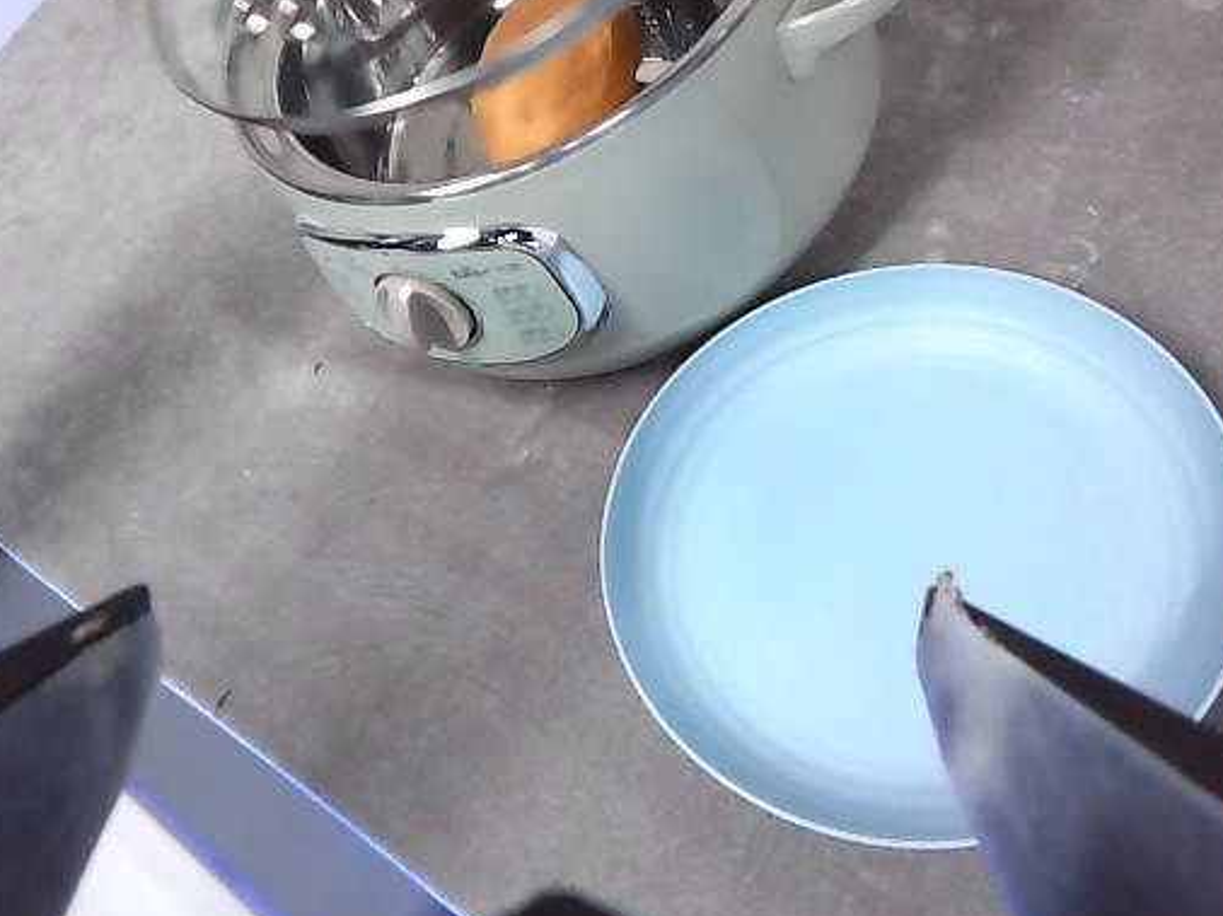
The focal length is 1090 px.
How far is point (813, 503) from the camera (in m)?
0.389
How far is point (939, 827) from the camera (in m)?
0.319
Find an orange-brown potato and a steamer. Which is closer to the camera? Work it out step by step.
Orange-brown potato: at (559, 66), depth ≈ 41.0 cm
Steamer: at (719, 143), depth ≈ 35.4 cm
Comparison: 35.4 < 41.0
Closer: steamer
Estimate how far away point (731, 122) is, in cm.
35.2
